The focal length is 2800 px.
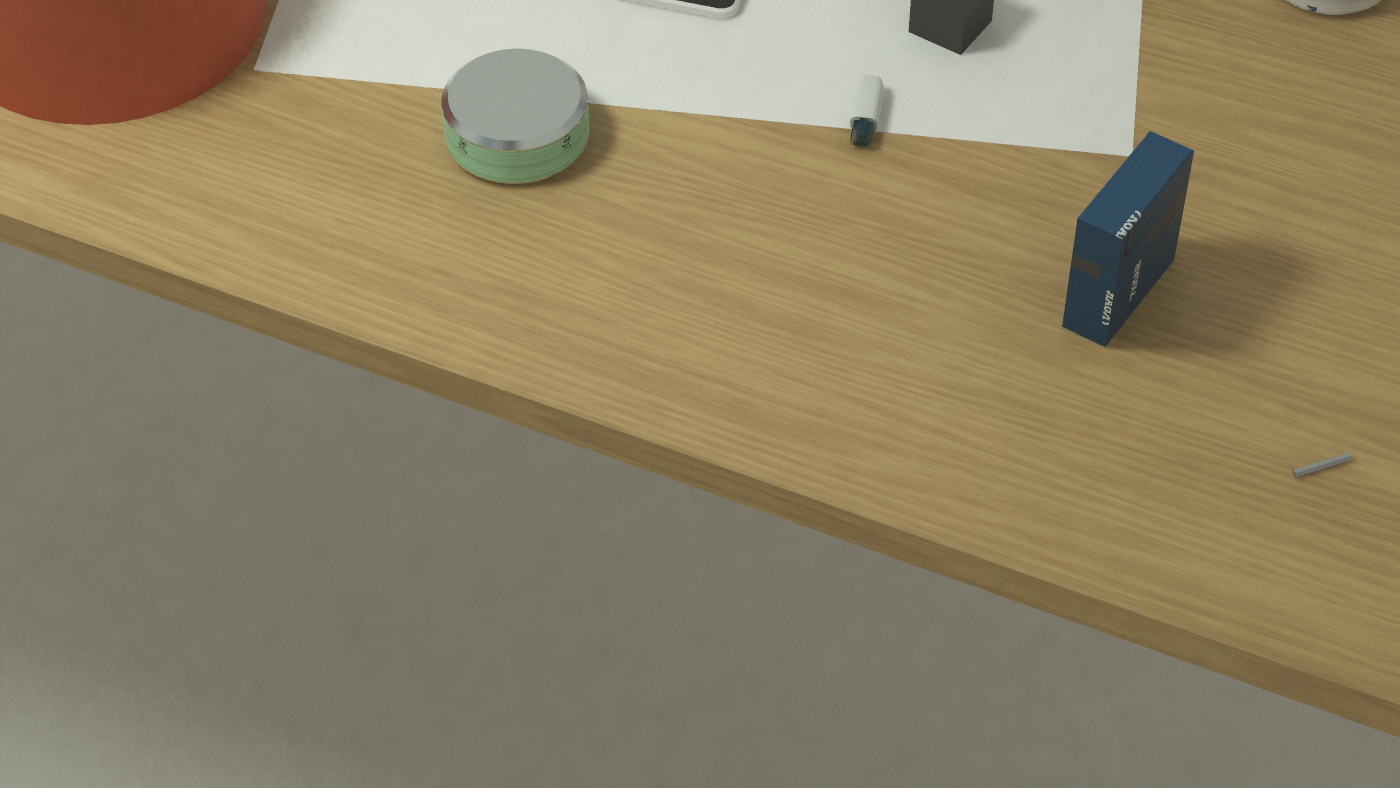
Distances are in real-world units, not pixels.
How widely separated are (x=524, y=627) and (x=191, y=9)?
2.600ft

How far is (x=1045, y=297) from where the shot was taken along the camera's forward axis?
1.565 metres

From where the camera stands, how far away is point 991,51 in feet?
5.561

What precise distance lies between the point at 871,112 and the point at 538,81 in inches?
7.71

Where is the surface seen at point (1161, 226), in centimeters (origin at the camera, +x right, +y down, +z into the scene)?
(25.2, -9.1, 152.8)

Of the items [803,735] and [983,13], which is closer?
[983,13]

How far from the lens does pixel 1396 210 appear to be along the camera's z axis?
1608 millimetres

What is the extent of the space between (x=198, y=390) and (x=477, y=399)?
3.147 ft

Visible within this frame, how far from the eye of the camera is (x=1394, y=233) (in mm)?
1596

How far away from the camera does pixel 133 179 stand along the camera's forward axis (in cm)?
162.8

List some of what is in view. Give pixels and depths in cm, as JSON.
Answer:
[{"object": "can", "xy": [515, 116], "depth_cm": 161.0}, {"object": "plug", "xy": [866, 110], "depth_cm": 164.4}]

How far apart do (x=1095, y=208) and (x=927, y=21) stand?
25.0 centimetres

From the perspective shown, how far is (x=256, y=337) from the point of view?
2488 mm

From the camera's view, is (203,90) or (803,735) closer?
(203,90)

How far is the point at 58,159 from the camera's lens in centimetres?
163.9

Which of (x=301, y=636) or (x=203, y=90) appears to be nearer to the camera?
(x=203, y=90)

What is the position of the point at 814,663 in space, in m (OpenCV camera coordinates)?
(0.092, 0.217, 2.258)

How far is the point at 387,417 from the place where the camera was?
2.427 metres
